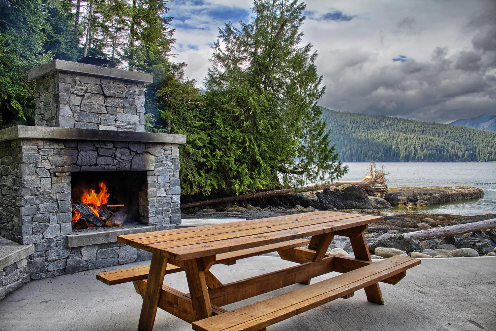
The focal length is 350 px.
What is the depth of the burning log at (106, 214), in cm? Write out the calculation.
Edge pixels: (98, 206), (109, 218)
Real size ~ 23.5 cm
Size in pixels = sqrt((109 - 98)**2 + (218 - 206)**2) = 16 px
Depth = focal length * real size / size in pixels = 350 * 23.5 / 16 = 514.1 cm
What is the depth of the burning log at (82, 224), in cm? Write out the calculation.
Edge pixels: (73, 225), (88, 225)
Real size ~ 21.0 cm
Size in pixels = 88 - 73 = 15 px
Depth = focal length * real size / size in pixels = 350 * 21.0 / 15 = 490.0 cm
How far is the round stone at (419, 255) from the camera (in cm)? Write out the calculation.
Edge pixels: (409, 255), (432, 256)
Real size ~ 33.4 cm
Size in pixels = sqrt((432 - 409)**2 + (256 - 255)**2) = 23 px
Depth = focal length * real size / size in pixels = 350 * 33.4 / 23 = 508.3 cm
